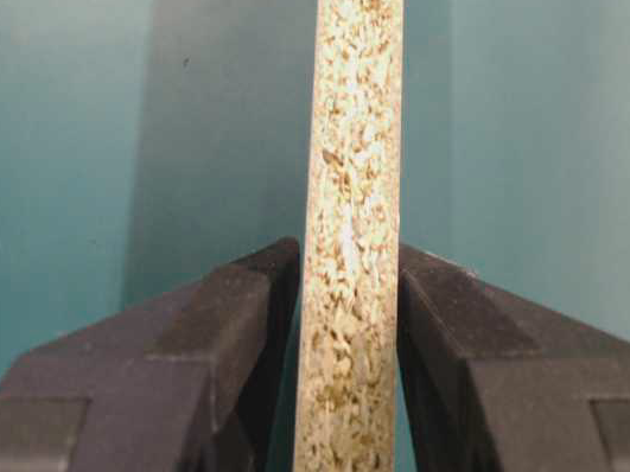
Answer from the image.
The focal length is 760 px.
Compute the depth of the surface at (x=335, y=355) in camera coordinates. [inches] 5.7 inches
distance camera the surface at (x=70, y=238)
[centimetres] 17.9 centimetres
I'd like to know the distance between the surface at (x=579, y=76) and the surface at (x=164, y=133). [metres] 0.105 metres
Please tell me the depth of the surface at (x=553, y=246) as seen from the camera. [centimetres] 18.2 centimetres
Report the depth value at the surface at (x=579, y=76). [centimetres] 19.1 centimetres
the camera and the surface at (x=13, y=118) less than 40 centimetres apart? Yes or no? Yes
